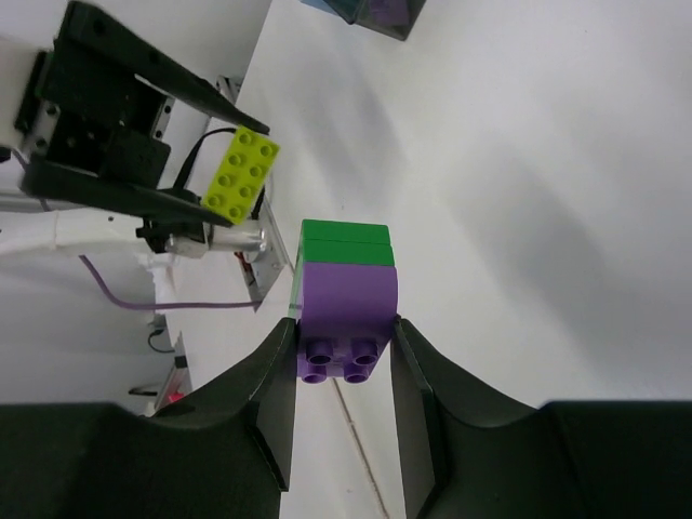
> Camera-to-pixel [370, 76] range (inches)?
18 inches
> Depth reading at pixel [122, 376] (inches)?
66 inches
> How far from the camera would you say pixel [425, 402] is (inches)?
3 inches
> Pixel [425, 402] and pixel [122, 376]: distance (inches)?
74 inches
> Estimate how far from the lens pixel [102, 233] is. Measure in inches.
20 inches
